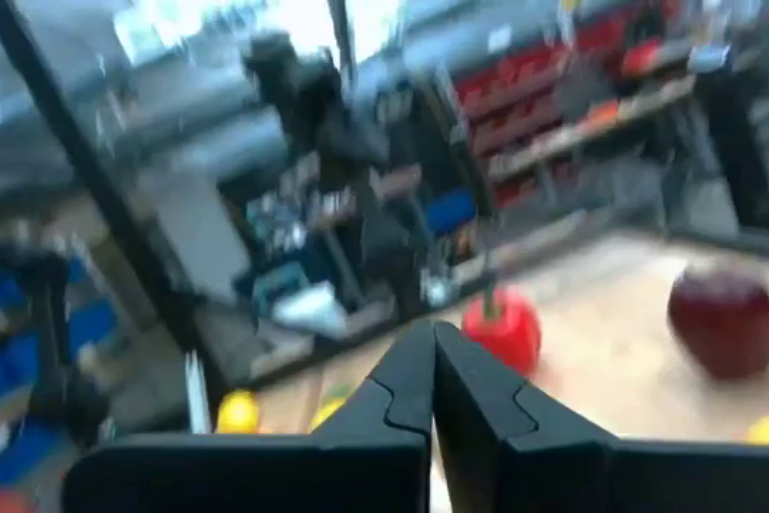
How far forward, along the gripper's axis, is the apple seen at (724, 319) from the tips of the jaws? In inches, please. 7.8 inches from the fingertips.
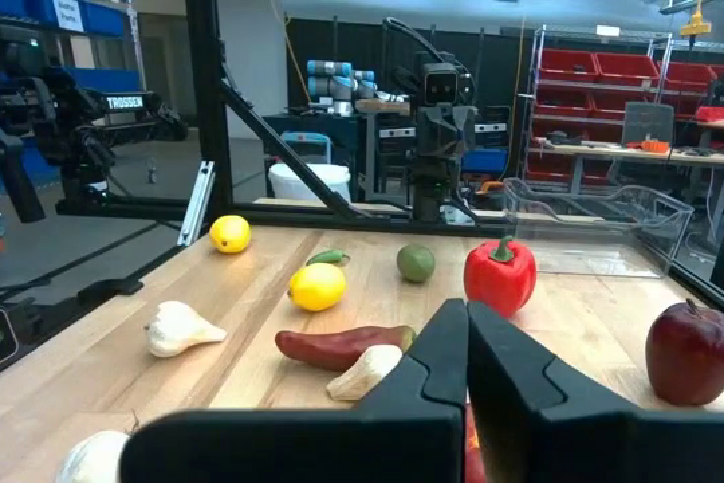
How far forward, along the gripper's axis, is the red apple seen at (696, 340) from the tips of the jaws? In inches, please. 7.9 inches from the fingertips.
